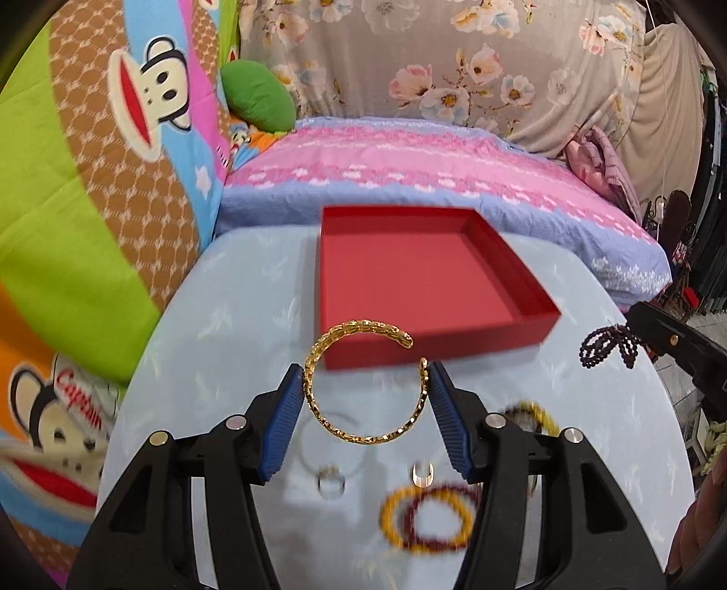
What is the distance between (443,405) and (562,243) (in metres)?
0.562

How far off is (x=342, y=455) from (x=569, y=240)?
587mm

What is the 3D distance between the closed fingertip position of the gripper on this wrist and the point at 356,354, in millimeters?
97

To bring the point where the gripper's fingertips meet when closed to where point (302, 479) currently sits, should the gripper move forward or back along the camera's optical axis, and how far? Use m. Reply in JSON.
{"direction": "forward", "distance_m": 0.040}

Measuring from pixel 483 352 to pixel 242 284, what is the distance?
285 millimetres

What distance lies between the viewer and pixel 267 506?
15.1 cm

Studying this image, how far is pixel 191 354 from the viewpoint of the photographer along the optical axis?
24.3 cm

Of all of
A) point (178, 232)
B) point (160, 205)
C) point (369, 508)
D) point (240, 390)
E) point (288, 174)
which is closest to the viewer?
point (369, 508)

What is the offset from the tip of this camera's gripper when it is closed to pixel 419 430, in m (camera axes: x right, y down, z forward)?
(0.045, 0.075, 0.073)

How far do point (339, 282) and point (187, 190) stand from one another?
10.39 inches

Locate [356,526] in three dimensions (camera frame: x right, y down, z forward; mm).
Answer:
(-5, 162, 146)

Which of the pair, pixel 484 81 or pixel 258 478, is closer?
pixel 258 478

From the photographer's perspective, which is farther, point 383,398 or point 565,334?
point 565,334

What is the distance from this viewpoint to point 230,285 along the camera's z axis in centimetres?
32.3

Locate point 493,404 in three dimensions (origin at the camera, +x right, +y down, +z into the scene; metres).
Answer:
(0.116, 0.099, 0.218)

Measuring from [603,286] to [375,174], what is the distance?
1.972 ft

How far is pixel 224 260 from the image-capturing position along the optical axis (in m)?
0.361

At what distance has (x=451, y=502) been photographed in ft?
0.511

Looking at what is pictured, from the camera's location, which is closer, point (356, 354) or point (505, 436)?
point (505, 436)

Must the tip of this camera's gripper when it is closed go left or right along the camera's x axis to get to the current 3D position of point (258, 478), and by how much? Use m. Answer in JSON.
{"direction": "left", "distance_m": 0.029}

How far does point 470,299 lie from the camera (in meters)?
0.318

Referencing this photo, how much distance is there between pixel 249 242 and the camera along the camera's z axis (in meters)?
0.398

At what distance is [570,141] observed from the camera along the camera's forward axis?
0.866 metres

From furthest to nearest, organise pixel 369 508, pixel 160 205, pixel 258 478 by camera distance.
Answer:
1. pixel 160 205
2. pixel 369 508
3. pixel 258 478

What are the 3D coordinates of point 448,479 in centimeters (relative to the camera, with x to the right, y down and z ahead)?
(6.5, 14.1, 17.2)

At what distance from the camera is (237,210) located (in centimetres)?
45.7

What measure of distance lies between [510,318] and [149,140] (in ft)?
1.680
